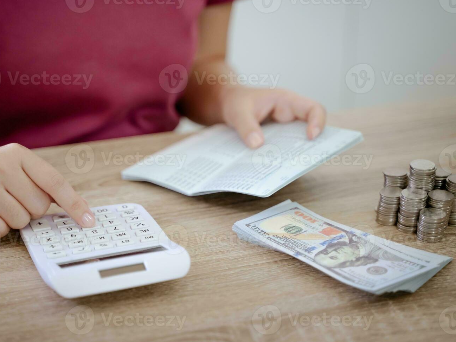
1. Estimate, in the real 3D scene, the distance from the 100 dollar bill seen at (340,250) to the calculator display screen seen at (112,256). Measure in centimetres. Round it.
Somewhere around 16 centimetres.
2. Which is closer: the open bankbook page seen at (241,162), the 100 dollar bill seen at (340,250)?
The 100 dollar bill is closer to the camera.
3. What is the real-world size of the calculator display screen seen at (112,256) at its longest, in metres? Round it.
Probably 0.08 metres.
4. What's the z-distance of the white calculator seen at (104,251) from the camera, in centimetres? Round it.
Roughly 50 centimetres from the viewpoint.
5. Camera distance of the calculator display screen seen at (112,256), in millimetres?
502 millimetres or so.
